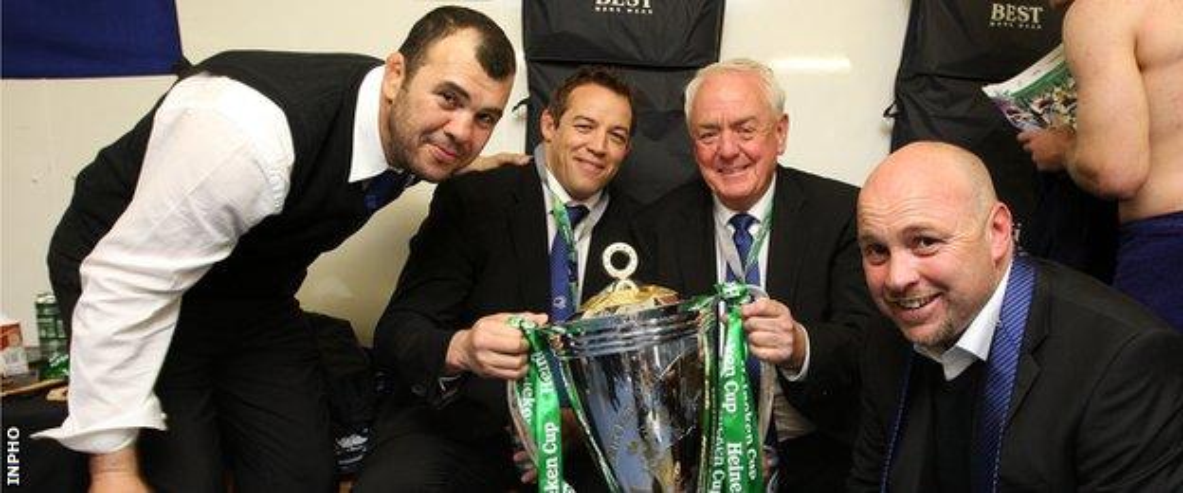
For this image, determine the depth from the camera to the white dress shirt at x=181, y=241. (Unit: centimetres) Estimated at 152.0cm.
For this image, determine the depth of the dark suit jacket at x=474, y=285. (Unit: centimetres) Estimated at 207.3cm.
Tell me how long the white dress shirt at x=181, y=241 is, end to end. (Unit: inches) Looks like 26.9in.
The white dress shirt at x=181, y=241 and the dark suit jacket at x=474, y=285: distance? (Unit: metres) Approximately 0.658m.
